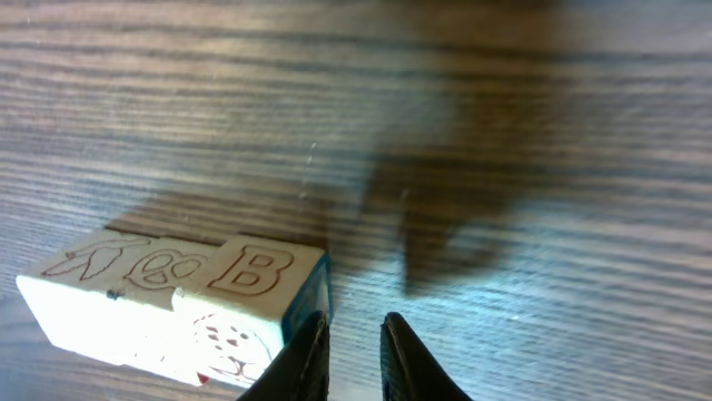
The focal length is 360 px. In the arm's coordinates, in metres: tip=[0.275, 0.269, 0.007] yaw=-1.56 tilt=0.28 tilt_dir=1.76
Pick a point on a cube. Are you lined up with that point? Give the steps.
Cube: at (184, 310)
Going straight down, the gripper lands at: (366, 292)
Offset right in the image ≈ -0.041 m
Offset up in the image ≈ 0.007 m, ignoring height (the point only appears below the landing spot because of the viewpoint)
Image right, in the arm's axes = (cos(yaw), sin(yaw)) = (cos(-1.56), sin(-1.56)) = (0.011, -1.000)
Image up, in the arm's axes = (-sin(yaw), cos(yaw)) = (1.000, 0.011)
Move = offset right · image right + offset up · image up = -0.041 · (0.011, -1.000) + 0.007 · (1.000, 0.011) = (0.007, 0.041) m
New position = tip + move = (0.275, 0.269) + (0.007, 0.041) = (0.282, 0.310) m
Length of the move = √(0.007² + 0.041²) = 0.042 m
Lined up (within 0.02 m)? 0.042 ≥ 0.02, so no
